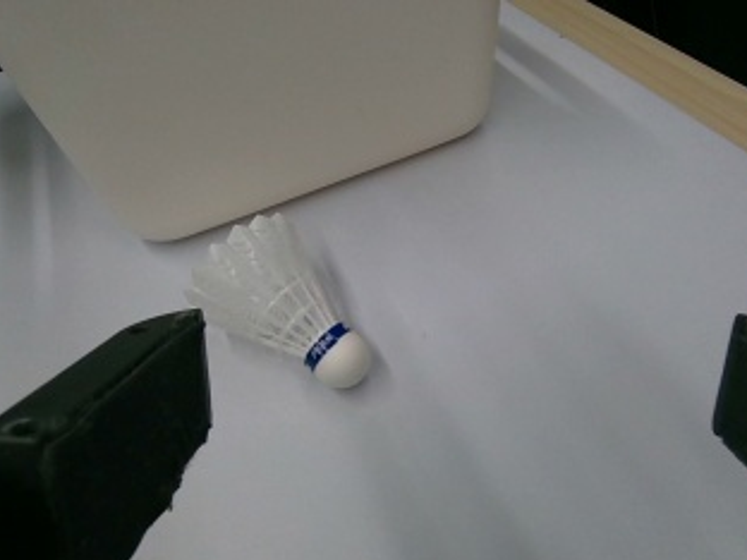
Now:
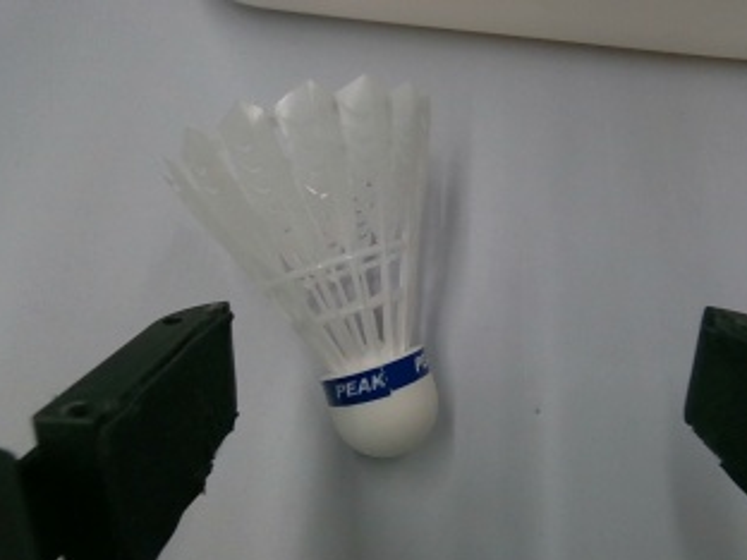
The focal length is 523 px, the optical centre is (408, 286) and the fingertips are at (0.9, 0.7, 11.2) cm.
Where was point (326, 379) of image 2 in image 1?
[304, 356]
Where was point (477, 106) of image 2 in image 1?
[324, 229]
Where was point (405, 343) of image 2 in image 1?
[333, 320]
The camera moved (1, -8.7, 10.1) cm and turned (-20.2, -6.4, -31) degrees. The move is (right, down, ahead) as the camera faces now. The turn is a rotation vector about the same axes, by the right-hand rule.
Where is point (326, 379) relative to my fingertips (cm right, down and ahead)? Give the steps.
Match in image 1: (304, 356)
Lens distortion: small
Corrected for the turn = (304, 356) rotated by (20.2, 6.4, 31) degrees = (388, 129)
Parallax in y = 129 - 379 = -250 px
Pixels from centre = 129 - 286 = -157 px
Depth = (focal length * move down - pixels from centre * move ahead) / parallax = (523 * (-8.7) - (-157) * 10.1) / (-250) = (-4550.1 - (-1585.7)) / (-250) = -2964.4 / (-250) = 11.9 cm
Right of the camera = (x - centre x) * depth / focal length = (326 - 408) * 11.9 / 523 = -1.9 cm
Down from the camera = (y - centre y) * depth / focal length = (379 - 286) * 11.9 / 523 = 2.1 cm
From the fingertips = (right, down, depth) - fingertips = (-1.9, 2.1, 11.9) - (0.9, 0.7, 11.2) = (-2.8, 1.4, 0.7) cm
Would the fingertips close on that exact spot? maybe
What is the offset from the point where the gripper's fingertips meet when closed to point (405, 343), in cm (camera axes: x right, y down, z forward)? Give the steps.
Match in image 1: (333, 320)
Lens distortion: small
Corrected for the turn = (333, 320) rotated by (20.2, 6.4, 31) degrees = (431, 111)
Parallax in y = 111 - 343 = -232 px
Pixels from centre = 111 - 286 = -175 px
Depth = (focal length * move down - pixels from centre * move ahead) / parallax = (523 * (-8.7) - (-175) * 10.1) / (-232) = (-4550.1 - (-1767.5)) / (-232) = -2782.6 / (-232) = 12.0 cm
Right of the camera = (x - centre x) * depth / focal length = (405 - 408) * 12.0 / 523 = -0.1 cm
Down from the camera = (y - centre y) * depth / focal length = (343 - 286) * 12.0 / 523 = 1.3 cm
From the fingertips = (right, down, depth) - fingertips = (-0.1, 1.3, 12.0) - (0.9, 0.7, 11.2) = (-1.0, 0.6, 0.8) cm
Would the fingertips close on that exact spot? maybe
